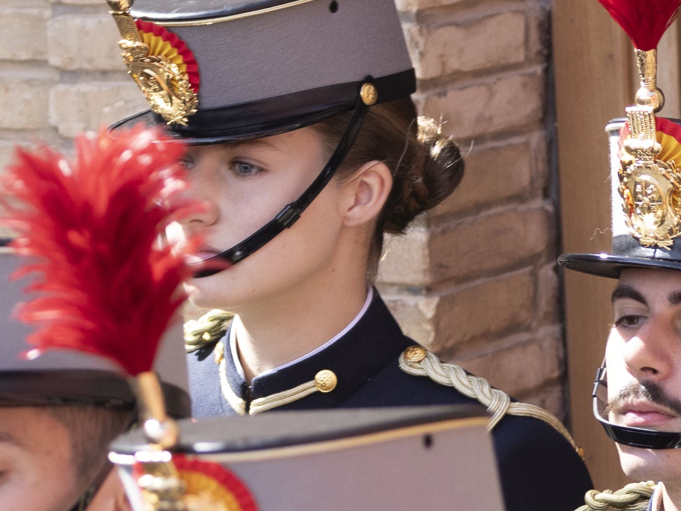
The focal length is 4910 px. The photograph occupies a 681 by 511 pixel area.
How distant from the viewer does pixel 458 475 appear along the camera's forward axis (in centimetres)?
445

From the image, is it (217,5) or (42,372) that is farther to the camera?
(217,5)

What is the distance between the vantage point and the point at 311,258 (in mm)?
7110

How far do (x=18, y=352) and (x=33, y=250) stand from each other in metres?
0.98

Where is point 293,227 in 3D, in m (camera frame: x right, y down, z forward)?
(-0.07, -0.04, 7.04)

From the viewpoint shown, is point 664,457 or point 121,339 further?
point 664,457

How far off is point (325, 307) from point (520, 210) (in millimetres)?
1418

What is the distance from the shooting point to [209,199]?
23.0 ft

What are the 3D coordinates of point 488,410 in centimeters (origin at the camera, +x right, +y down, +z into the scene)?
(22, 23, 731)

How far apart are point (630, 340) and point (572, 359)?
2.70m

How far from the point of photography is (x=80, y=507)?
524 cm

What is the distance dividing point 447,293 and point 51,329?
4121 millimetres

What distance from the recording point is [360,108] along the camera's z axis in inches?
286

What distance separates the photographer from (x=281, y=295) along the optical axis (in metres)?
7.18

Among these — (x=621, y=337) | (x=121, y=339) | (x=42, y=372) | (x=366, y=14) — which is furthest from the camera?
(x=366, y=14)

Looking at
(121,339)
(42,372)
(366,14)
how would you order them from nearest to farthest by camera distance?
(121,339)
(42,372)
(366,14)

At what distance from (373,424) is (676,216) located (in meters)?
1.88

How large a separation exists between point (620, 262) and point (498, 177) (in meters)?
2.36

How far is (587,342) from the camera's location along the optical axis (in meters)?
8.77

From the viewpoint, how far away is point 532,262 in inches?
343

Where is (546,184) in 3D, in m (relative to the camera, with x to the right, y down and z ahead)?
(0.37, -0.13, 8.77)

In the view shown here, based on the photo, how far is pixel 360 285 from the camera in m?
7.39

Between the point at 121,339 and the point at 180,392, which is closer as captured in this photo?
the point at 121,339
